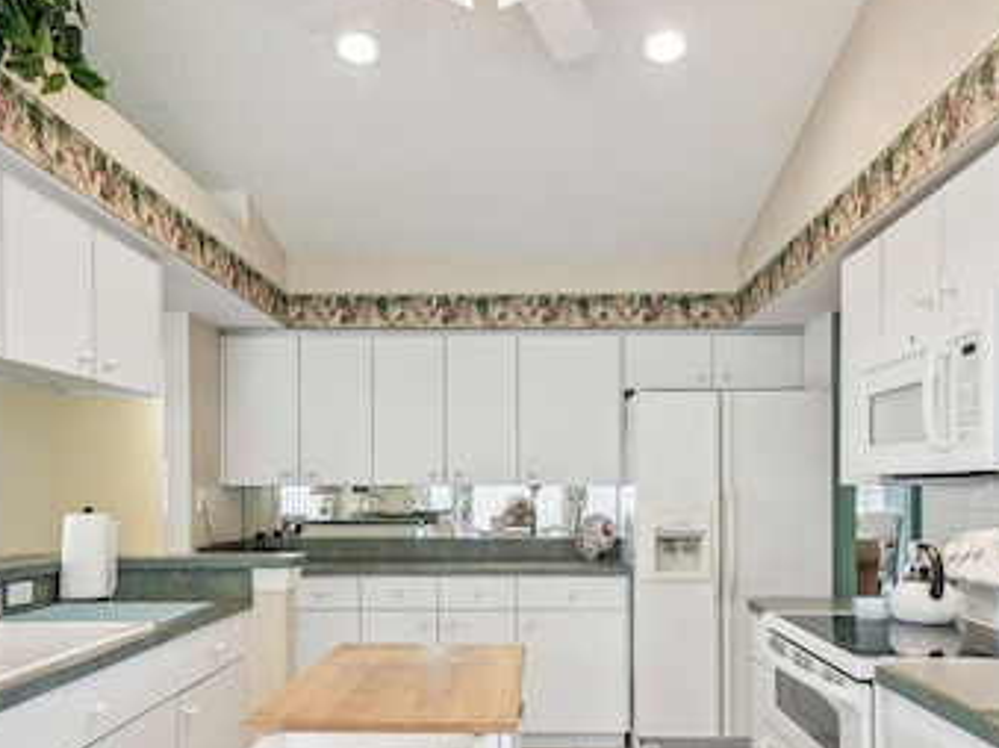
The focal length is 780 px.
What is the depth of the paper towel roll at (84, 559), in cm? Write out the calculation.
Edge pixels: (88, 507), (88, 601)
Physical size ≈ 33.1 cm
Size in pixels = 601 − 507 = 94 px
Distance from the camera = focal length × physical size ÷ size in pixels = 780 × 33.1 ÷ 94 = 274.7 cm
